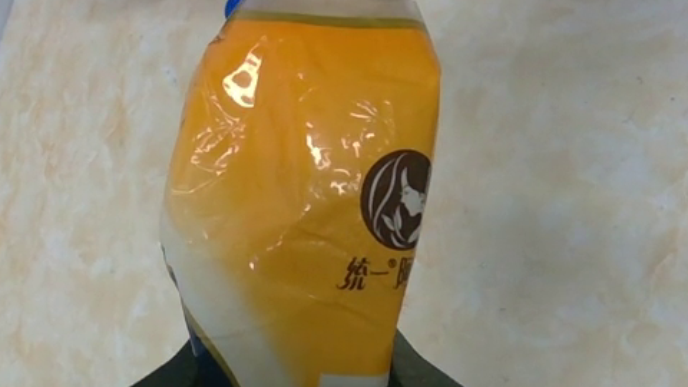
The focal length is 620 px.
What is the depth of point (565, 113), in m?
0.28
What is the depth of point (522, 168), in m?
0.29
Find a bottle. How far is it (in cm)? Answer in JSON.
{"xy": [298, 175], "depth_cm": 8.0}
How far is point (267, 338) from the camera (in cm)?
8.5
